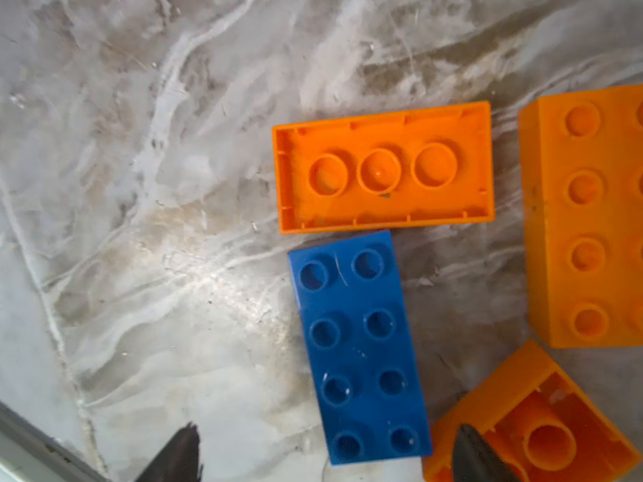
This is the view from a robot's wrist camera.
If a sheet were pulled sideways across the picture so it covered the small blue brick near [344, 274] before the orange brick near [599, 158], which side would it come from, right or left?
Left.

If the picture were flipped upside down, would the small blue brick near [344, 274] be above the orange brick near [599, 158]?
Yes.

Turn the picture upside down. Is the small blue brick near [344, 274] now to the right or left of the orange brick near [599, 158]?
Right.

